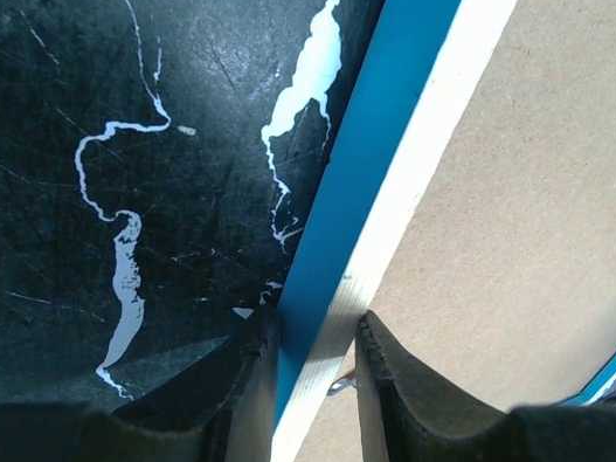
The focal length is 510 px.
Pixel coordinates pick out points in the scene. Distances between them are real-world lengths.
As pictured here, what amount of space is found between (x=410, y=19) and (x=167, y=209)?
0.06 m

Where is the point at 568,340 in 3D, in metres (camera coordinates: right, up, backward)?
(0.161, -0.068, -0.302)

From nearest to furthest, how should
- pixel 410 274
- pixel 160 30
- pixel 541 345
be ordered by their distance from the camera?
pixel 160 30 < pixel 410 274 < pixel 541 345

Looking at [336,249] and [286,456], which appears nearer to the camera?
[336,249]

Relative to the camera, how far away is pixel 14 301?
0.343ft

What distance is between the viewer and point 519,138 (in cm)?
14.8

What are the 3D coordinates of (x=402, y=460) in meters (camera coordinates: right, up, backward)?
(0.011, -0.027, -0.059)

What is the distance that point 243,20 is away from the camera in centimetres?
9.2

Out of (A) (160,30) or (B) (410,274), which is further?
(B) (410,274)

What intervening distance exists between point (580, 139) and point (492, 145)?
43 mm

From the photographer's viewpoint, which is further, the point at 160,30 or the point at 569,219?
the point at 569,219

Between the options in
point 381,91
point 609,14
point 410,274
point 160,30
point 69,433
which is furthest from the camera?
point 410,274

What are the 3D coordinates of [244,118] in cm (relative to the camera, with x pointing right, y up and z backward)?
(-1.3, 2.3, -10.4)

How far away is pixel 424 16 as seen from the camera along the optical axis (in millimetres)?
98

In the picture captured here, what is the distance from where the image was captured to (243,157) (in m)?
0.11

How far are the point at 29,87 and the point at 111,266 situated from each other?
4.2cm

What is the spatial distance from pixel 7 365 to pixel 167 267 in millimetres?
41

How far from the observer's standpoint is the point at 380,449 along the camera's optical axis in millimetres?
79

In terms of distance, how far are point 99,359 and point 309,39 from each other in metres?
0.09

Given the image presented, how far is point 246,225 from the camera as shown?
0.12 meters

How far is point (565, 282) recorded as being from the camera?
238mm

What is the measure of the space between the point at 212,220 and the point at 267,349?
1.25 inches

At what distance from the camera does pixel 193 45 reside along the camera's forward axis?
3.56 inches
